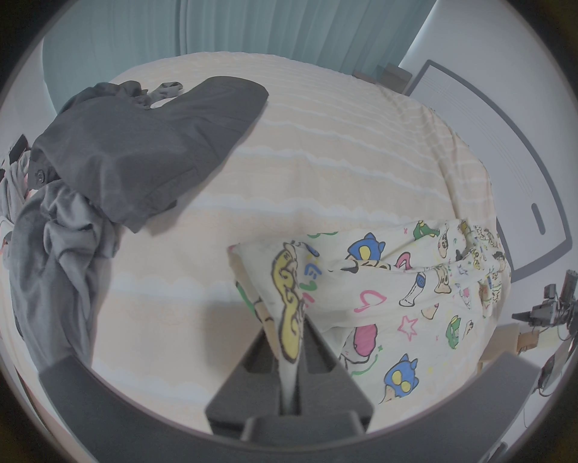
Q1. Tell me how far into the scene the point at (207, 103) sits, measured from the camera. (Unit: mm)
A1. Estimated at 147 mm.

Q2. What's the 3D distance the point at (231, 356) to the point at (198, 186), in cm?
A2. I get 14.6 cm.

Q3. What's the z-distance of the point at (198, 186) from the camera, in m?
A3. Approximately 0.134 m.

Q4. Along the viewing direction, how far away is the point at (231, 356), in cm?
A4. It's roughly 8.6 cm from the lens.

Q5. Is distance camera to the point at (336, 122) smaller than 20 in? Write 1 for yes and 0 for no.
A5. 1

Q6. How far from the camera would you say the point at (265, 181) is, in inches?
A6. That's 6.0 in.

